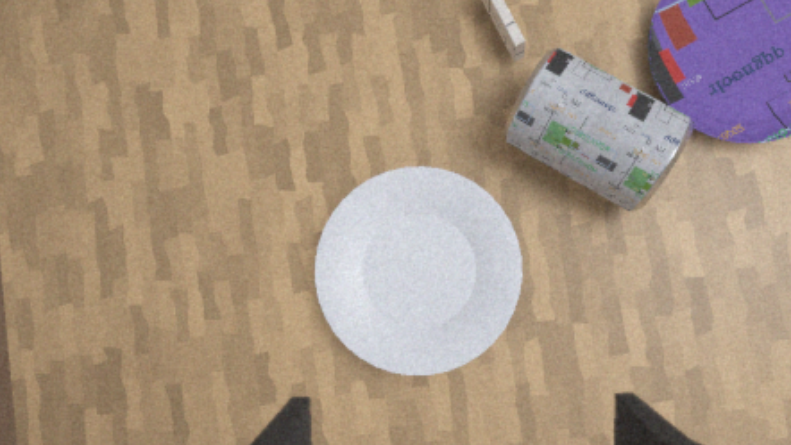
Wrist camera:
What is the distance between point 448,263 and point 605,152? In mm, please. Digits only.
144
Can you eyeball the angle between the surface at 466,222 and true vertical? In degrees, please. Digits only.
67
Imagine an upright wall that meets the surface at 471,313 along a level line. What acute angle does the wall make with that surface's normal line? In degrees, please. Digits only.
23
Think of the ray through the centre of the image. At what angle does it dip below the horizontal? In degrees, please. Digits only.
78
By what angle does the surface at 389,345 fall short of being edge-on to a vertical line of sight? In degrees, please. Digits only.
75
